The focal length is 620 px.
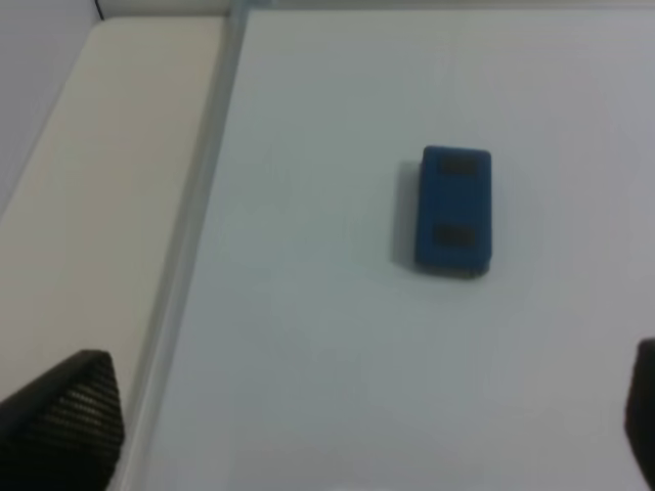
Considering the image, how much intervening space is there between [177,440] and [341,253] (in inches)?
6.56

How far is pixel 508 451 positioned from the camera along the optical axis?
35.3cm

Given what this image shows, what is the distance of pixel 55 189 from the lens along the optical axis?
491 mm

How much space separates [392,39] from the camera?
587 mm

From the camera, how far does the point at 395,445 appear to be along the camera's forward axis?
1.172 ft

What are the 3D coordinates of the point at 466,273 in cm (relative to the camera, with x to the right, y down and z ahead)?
(9.7, 2.2, 43.1)

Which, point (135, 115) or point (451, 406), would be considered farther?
point (135, 115)

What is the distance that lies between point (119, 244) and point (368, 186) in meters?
0.191

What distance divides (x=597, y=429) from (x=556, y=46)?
0.358 meters

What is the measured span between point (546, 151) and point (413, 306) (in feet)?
0.586

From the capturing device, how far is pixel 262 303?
422 millimetres

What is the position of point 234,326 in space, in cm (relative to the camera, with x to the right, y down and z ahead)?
(-6.0, 5.6, 41.1)

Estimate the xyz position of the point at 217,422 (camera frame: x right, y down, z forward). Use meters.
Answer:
(-0.064, 0.106, 0.368)

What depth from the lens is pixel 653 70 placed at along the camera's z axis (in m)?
0.548

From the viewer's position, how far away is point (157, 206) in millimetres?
479

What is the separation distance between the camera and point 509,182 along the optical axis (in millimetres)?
476

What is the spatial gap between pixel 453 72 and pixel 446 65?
0.40 inches

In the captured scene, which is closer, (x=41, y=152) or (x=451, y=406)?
(x=451, y=406)

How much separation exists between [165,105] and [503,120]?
0.947ft

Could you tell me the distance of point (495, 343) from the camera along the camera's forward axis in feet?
1.305
